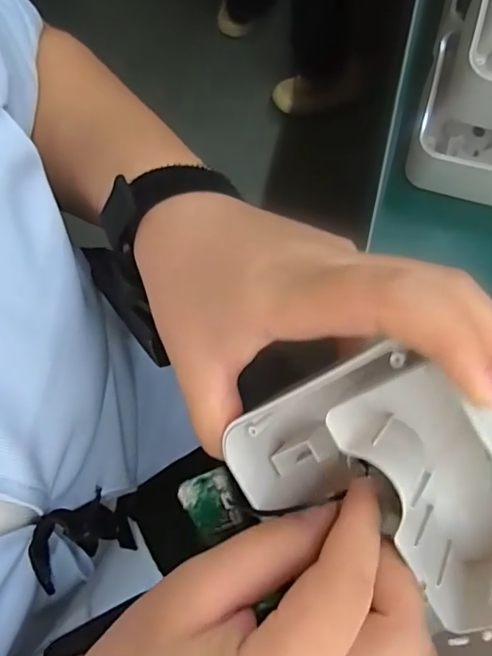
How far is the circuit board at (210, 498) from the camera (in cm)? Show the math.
Edge pixels: (198, 475), (223, 535)
True span ≈ 3.0 cm
Apparent span = √((223 - 198)² + (535 - 475)²) = 65 px
Focal length ≈ 500 px
Distance from the camera = focal length · true span / apparent span = 500 · 3.0 / 65 = 23.1 cm
